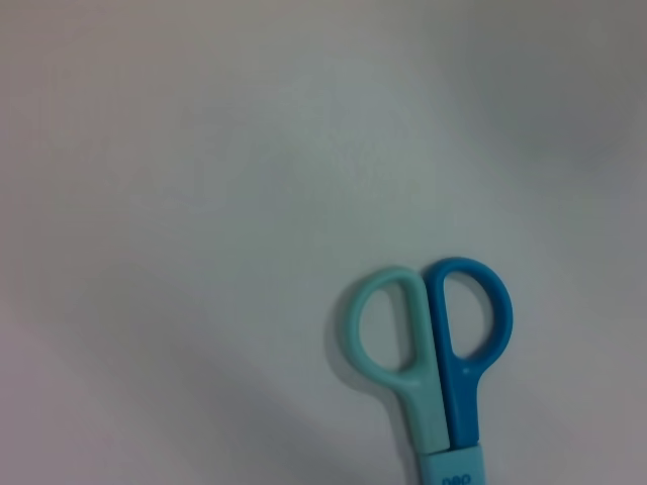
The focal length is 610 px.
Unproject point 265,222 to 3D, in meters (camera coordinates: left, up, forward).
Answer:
(0.015, 0.007, 0.184)

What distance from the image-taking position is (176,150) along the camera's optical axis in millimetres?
180

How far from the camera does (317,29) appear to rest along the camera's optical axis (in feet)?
0.624

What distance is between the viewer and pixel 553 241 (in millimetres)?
205

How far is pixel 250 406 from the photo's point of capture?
0.182 m

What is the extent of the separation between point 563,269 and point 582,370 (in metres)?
0.034

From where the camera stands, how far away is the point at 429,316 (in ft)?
0.631

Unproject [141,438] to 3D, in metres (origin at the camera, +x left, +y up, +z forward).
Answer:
(0.049, -0.054, 0.175)

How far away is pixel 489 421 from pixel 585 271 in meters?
0.060

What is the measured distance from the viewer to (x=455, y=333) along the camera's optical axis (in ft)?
0.646

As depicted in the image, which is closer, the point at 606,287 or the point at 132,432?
the point at 132,432

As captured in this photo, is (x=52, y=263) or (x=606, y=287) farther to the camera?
(x=606, y=287)

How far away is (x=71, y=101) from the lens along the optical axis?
174 millimetres

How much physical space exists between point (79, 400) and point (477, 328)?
121 millimetres

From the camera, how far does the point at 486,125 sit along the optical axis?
20.1 cm

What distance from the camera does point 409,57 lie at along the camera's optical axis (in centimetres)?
19.6

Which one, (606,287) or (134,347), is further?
(606,287)

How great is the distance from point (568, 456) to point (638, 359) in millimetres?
41

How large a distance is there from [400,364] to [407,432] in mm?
21

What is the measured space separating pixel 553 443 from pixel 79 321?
0.500 feet

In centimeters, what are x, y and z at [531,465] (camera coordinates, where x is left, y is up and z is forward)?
(-6.9, -7.1, 20.0)
